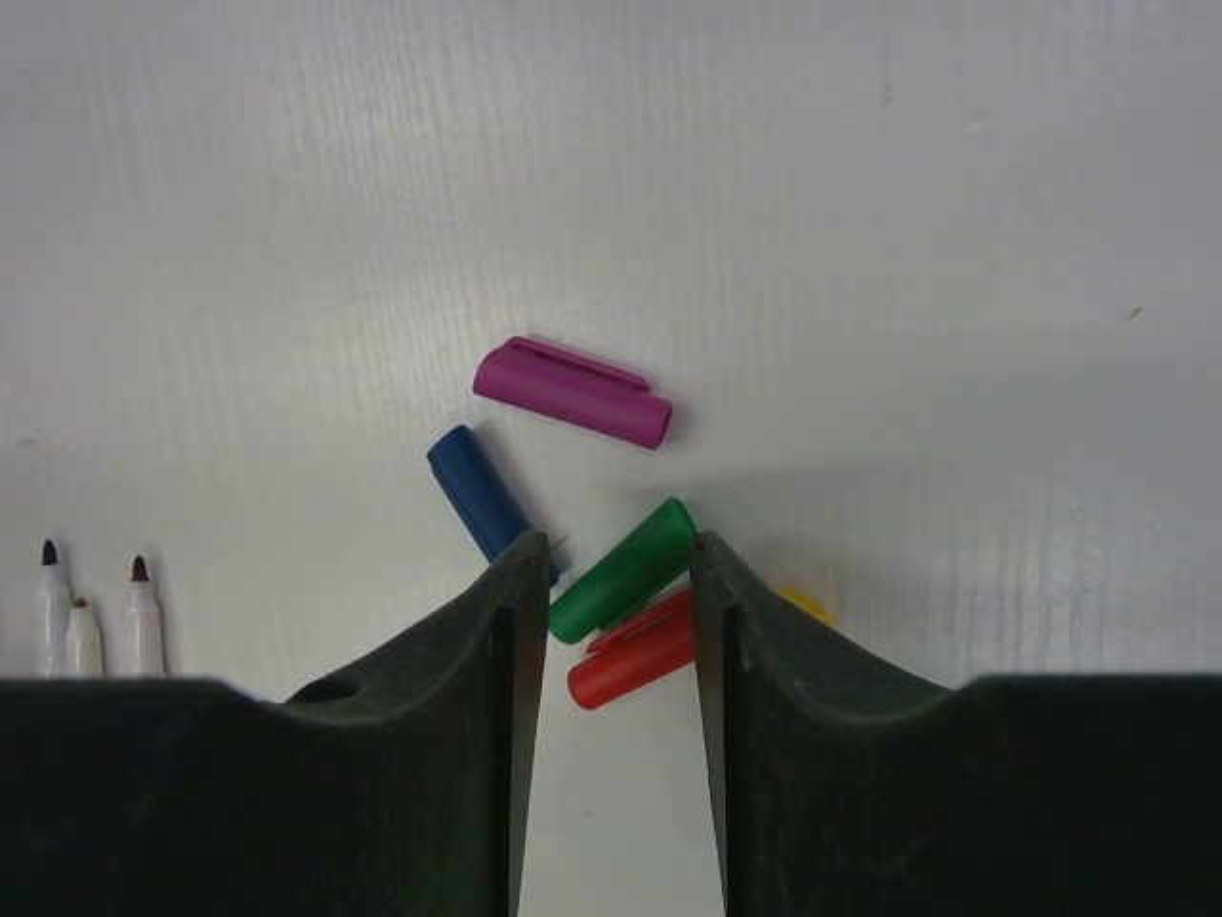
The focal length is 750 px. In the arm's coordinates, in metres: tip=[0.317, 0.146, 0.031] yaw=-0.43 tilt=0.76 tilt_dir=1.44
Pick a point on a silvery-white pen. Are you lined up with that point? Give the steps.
Silvery-white pen: at (52, 587)
Spot straight below the gripper: (633, 532)
Gap right in the picture ≈ -0.170 m
Gap up in the picture ≈ -0.027 m
Picture right, in the arm's axes = (cos(yaw), sin(yaw)) = (cos(-0.43), sin(-0.43)) = (0.909, -0.417)
Picture up, in the arm's axes = (-sin(yaw), cos(yaw)) = (0.417, 0.909)
Move = gap right × picture right + gap up × picture up = -0.170 × (0.909, -0.417) + (-0.027) × (0.417, 0.909) = (-0.166, 0.046) m
Goal = tip + move = (0.317, 0.146) + (-0.166, 0.046) = (0.151, 0.192) m
Distance to move = √((-0.166)² + 0.046²) = 0.172 m
Lined up (within 0.02 m)? 0.172 ≥ 0.02, so no
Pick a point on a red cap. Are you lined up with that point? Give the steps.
Red cap: at (652, 644)
Spot straight below the gripper: (633, 532)
Gap right in the picture ≈ 0.004 m
Gap up in the picture ≈ -0.026 m
Picture right, in the arm's axes = (cos(yaw), sin(yaw)) = (cos(-0.43), sin(-0.43)) = (0.909, -0.417)
Picture up, in the arm's axes = (-sin(yaw), cos(yaw)) = (0.417, 0.909)
Move = gap right × picture right + gap up × picture up = 0.004 × (0.909, -0.417) + (-0.026) × (0.417, 0.909) = (-0.007, -0.025) m
Goal = tip + move = (0.317, 0.146) + (-0.007, -0.025) = (0.310, 0.121) m
Distance to move = √((-0.007)² + (-0.025)²) = 0.026 m
Lined up (within 0.02 m)? 0.026 ≥ 0.02, so no
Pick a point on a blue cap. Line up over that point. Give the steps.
Blue cap: at (464, 472)
Spot straight below the gripper: (633, 532)
Gap right in the picture ≈ -0.038 m
Gap up in the picture ≈ 0.012 m
Picture right, in the arm's axes = (cos(yaw), sin(yaw)) = (cos(-0.43), sin(-0.43)) = (0.909, -0.417)
Picture up, in the arm's axes = (-sin(yaw), cos(yaw)) = (0.417, 0.909)
Move = gap right × picture right + gap up × picture up = -0.038 × (0.909, -0.417) + 0.012 × (0.417, 0.909) = (-0.030, 0.027) m
Goal = tip + move = (0.317, 0.146) + (-0.030, 0.027) = (0.287, 0.173) m
Distance to move = √((-0.030)² + 0.027²) = 0.040 m
Lined up already (within 0.02 m)? 0.040 ≥ 0.02, so no
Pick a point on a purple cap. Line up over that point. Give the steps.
Purple cap: at (527, 373)
Spot straight below the gripper: (633, 532)
Gap right in the picture ≈ -0.022 m
Gap up in the picture ≈ 0.034 m
Picture right, in the arm's axes = (cos(yaw), sin(yaw)) = (cos(-0.43), sin(-0.43)) = (0.909, -0.417)
Picture up, in the arm's axes = (-sin(yaw), cos(yaw)) = (0.417, 0.909)
Move = gap right × picture right + gap up × picture up = -0.022 × (0.909, -0.417) + 0.034 × (0.417, 0.909) = (-0.006, 0.040) m
Goal = tip + move = (0.317, 0.146) + (-0.006, 0.040) = (0.311, 0.186) m
Distance to move = √((-0.006)² + 0.040²) = 0.040 m
Lined up already (within 0.02 m)? 0.040 ≥ 0.02, so no
